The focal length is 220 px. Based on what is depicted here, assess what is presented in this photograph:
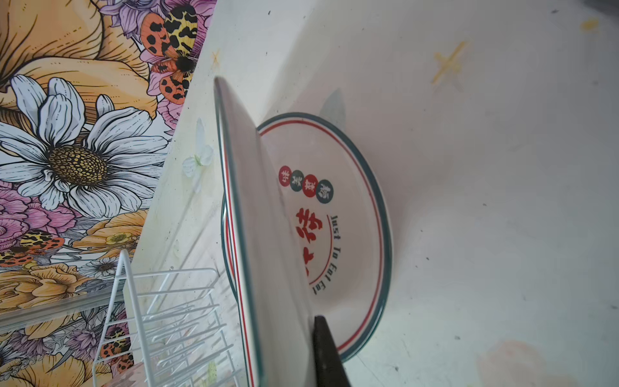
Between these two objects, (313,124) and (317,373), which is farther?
(313,124)

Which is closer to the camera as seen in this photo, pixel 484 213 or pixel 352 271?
pixel 484 213

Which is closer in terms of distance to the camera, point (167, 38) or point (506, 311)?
point (506, 311)

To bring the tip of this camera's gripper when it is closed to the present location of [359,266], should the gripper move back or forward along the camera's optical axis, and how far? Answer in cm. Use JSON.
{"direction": "forward", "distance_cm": 5.9}

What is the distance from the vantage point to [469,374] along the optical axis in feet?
0.423

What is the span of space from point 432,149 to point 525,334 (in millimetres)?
105

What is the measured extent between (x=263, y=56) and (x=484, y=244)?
0.260 metres

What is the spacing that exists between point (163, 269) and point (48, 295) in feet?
1.745

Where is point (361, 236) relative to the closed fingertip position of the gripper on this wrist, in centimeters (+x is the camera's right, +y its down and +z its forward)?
(4.2, -3.0, 5.8)

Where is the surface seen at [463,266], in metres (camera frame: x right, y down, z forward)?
(0.096, 0.034, 0.130)

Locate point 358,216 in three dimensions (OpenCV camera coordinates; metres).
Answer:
(0.039, 0.008, 0.153)

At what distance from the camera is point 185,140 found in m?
0.394

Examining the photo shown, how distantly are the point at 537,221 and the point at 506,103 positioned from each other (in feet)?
0.195

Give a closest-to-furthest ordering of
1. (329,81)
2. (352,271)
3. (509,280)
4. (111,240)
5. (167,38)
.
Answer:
(509,280) → (352,271) → (329,81) → (167,38) → (111,240)

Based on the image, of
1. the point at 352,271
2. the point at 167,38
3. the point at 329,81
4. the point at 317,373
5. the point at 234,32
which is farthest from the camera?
the point at 167,38

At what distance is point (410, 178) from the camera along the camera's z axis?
0.483ft

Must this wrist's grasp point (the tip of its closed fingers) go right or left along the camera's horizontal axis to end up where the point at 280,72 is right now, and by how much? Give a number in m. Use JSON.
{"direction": "left", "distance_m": 0.023}

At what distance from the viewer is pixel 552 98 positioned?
105 mm

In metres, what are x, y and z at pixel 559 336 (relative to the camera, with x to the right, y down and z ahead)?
(0.125, 0.060, 0.105)

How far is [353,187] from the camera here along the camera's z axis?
0.153m

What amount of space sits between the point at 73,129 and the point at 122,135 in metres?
0.063

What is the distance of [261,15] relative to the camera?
24.4 cm

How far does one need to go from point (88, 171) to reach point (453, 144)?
604mm

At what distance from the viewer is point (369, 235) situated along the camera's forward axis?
5.79 inches

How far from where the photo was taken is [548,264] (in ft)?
0.351

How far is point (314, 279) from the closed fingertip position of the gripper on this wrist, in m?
0.091

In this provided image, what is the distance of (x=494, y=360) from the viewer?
4.79 inches
